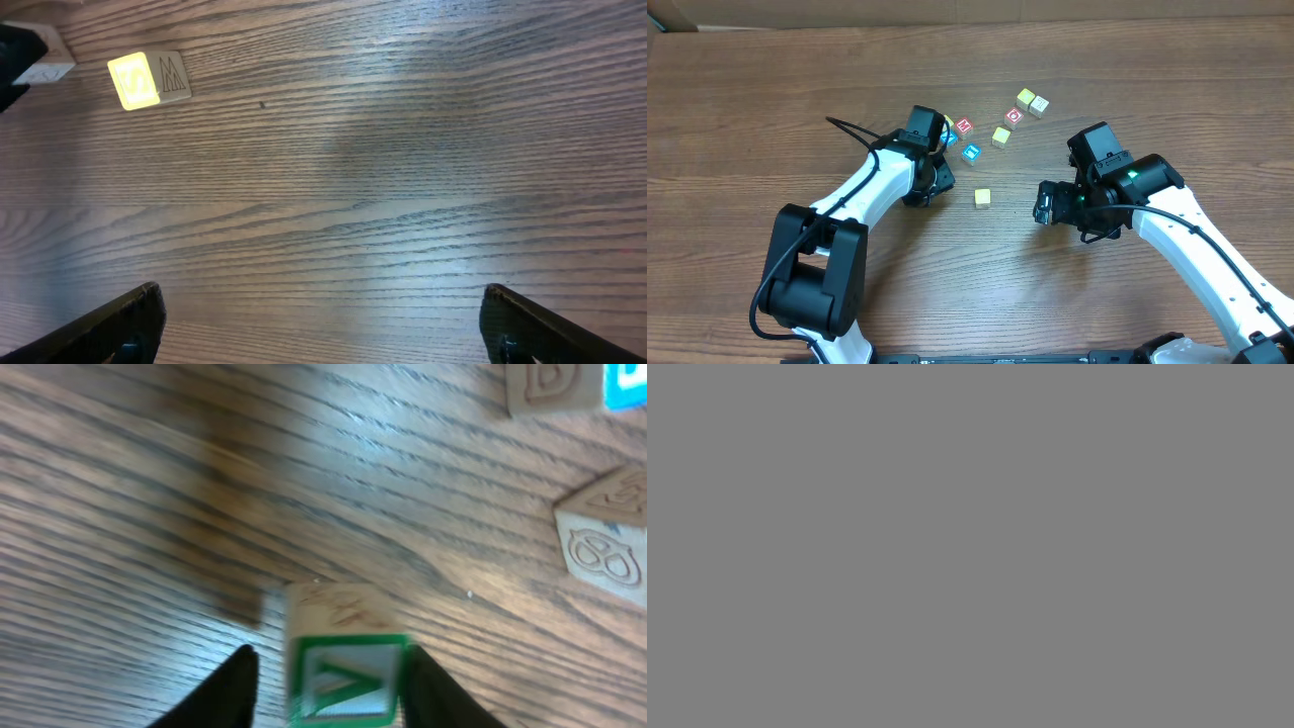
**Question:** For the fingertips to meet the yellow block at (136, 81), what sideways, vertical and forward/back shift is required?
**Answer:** Left: 0.109 metres, up: 0.045 metres, forward: 0.126 metres.

